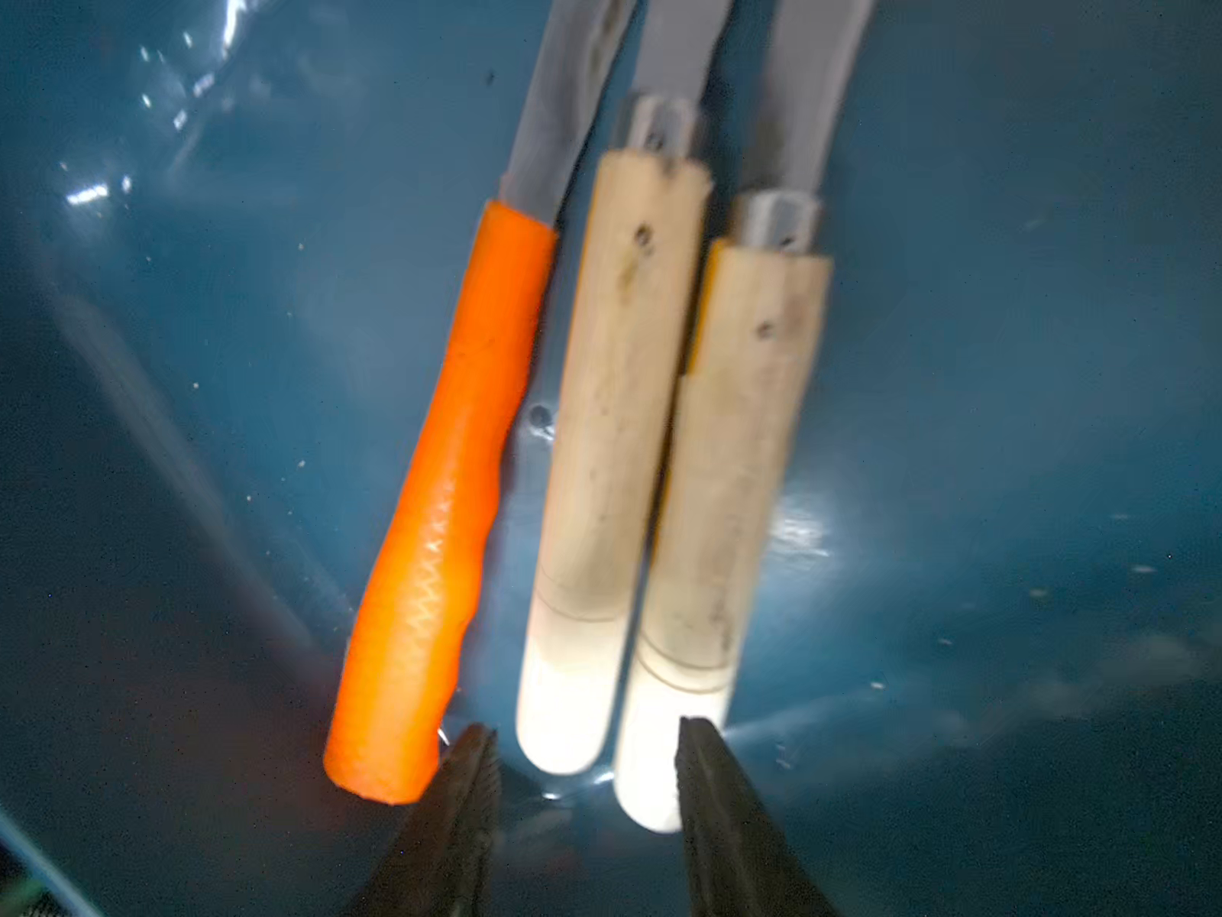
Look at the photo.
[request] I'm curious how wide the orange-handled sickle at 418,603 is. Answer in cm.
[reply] 2.2 centimeters.
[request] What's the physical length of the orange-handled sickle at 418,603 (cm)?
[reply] 14.2 centimeters.
